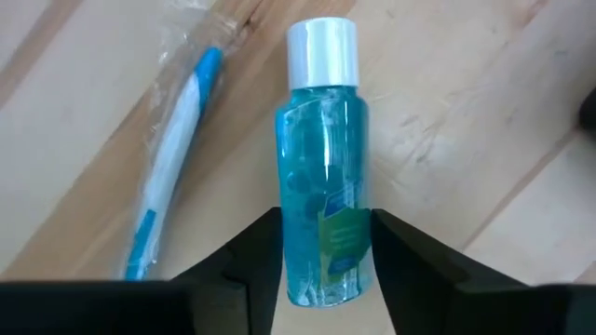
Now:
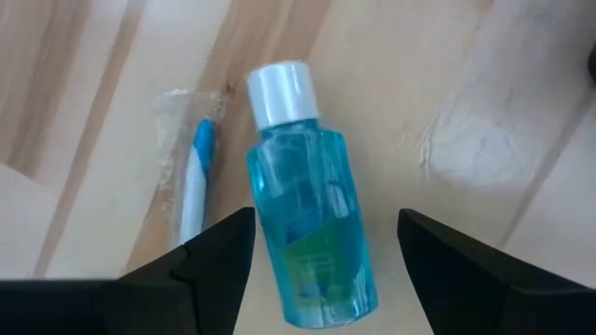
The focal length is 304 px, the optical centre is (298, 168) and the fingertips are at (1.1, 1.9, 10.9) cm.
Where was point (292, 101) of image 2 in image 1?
[337, 64]
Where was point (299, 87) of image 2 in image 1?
[346, 49]
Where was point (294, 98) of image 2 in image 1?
[339, 60]
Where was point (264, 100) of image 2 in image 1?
[307, 56]
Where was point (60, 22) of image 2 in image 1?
out of view
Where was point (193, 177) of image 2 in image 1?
[188, 108]
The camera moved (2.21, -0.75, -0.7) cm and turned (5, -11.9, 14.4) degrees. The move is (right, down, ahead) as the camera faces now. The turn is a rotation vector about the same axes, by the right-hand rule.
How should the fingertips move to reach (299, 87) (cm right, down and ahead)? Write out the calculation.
Match in image 1: (346, 49)
Lens distortion: small
With the camera's turn undone = (346, 49) rotated by (-5, 11.9, -14.4) degrees = (381, 58)
Parallax in x = 381 - 299 = 82 px
Pixels from centre = 381 - 298 = 83 px
Depth = (focal length × move right - pixels from centre × move ahead) / parallax = (304 × 2.21 - 83 × (-0.7)) / 82 = (671.84 - (-58.1)) / 82 = 729.94 / 82 = 8.9 cm
Right of the camera = (x - centre x) × depth / focal length = (299 - 298) × 8.9 / 304 = 0.0 cm
Down from the camera = (y - centre y) × depth / focal length = (87 - 168) × 8.9 / 304 = -2.4 cm
Offset = (right, down, depth) - fingertips = (0.0, -2.4, 8.9) - (1.1, 1.9, 10.9) = (-1.1, -4.3, -2.0) cm
Would closing now pinch that exact spot? no
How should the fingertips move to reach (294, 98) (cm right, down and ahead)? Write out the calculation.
Match in image 1: (339, 60)
Lens distortion: small
With the camera's turn undone = (339, 60) rotated by (-5, 11.9, -14.4) degrees = (377, 70)
Parallax in x = 377 - 294 = 83 px
Pixels from centre = 377 - 298 = 79 px
Depth = (focal length × move right - pixels from centre × move ahead) / parallax = (304 × 2.21 - 79 × (-0.7)) / 83 = (671.84 - (-55.3)) / 83 = 727.14 / 83 = 8.8 cm
Right of the camera = (x - centre x) × depth / focal length = (294 - 298) × 8.8 / 304 = -0.1 cm
Down from the camera = (y - centre y) × depth / focal length = (98 - 168) × 8.8 / 304 = -2.0 cm
Offset = (right, down, depth) - fingertips = (-0.1, -2.0, 8.8) - (1.1, 1.9, 10.9) = (-1.2, -3.9, -2.1) cm
Would closing now pinch that exact spot? no
